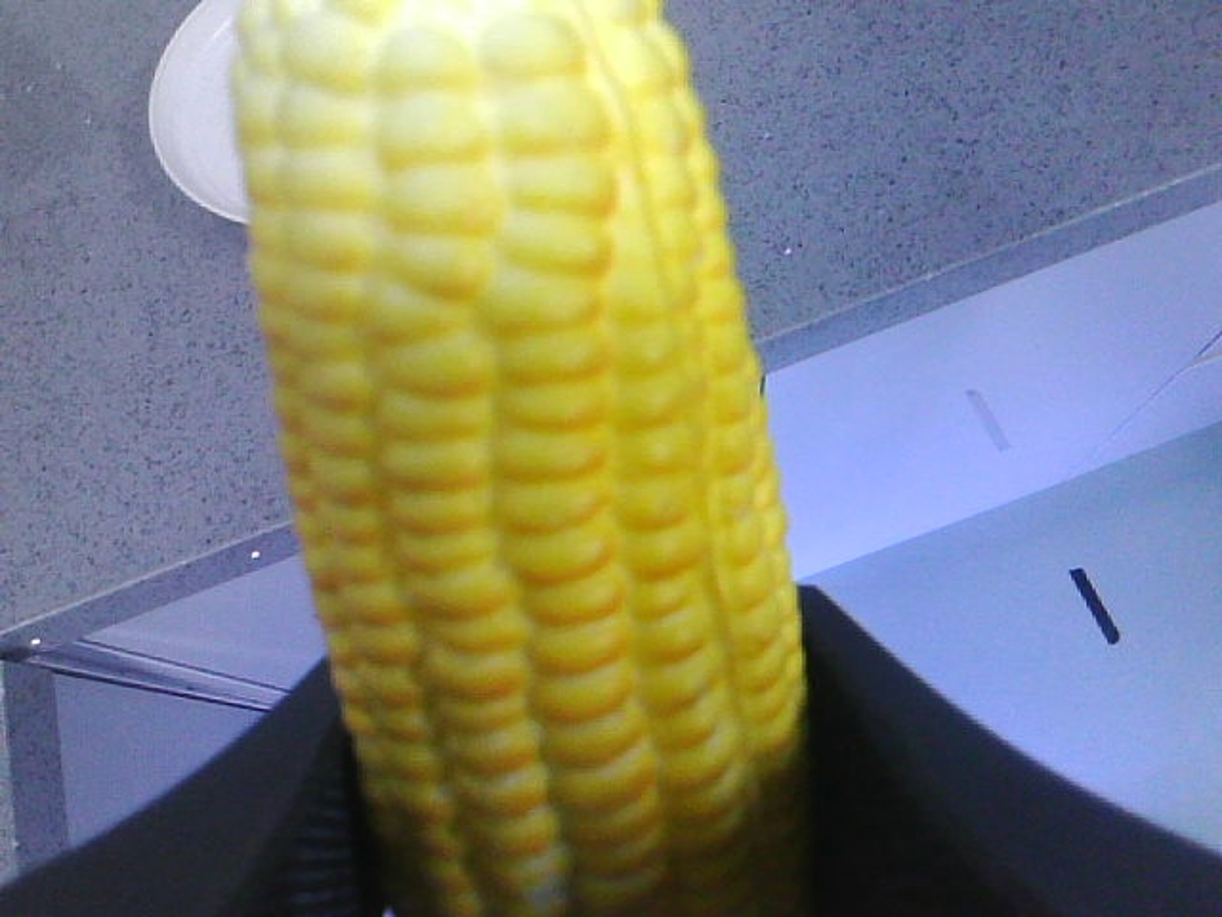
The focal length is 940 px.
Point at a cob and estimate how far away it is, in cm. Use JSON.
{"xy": [516, 367], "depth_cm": 7.5}
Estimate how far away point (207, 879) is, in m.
0.06
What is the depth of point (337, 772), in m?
0.09
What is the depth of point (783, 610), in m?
0.09
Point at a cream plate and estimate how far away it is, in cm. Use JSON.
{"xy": [188, 100], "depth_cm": 53.3}
